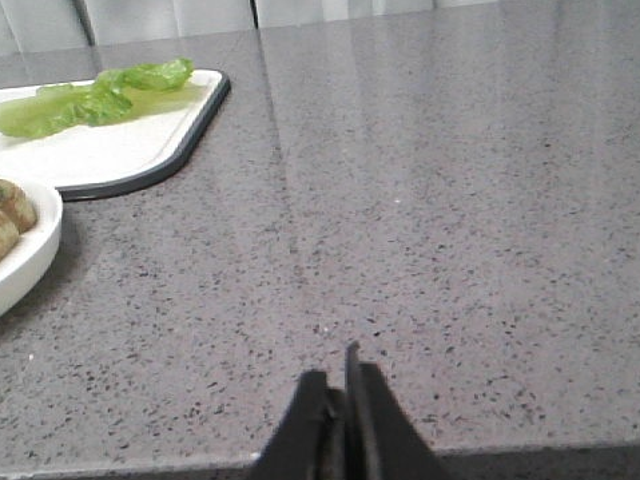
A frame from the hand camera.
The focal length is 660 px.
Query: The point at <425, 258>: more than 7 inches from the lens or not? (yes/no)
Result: Yes.
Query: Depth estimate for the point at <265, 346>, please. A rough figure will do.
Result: Looking through the camera, the point at <265, 346> is about 10 inches away.
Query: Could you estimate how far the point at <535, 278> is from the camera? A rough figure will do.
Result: From the lens, the point at <535, 278> is about 10 inches away.
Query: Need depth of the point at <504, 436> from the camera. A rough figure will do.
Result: Relative to the camera, the point at <504, 436> sits at a depth of 8 inches.
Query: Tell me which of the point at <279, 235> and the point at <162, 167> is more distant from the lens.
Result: Between the point at <162, 167> and the point at <279, 235>, the one that lies farther from the camera is the point at <162, 167>.
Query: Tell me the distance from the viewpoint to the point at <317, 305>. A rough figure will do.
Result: The point at <317, 305> lies at roughly 11 inches from the camera.
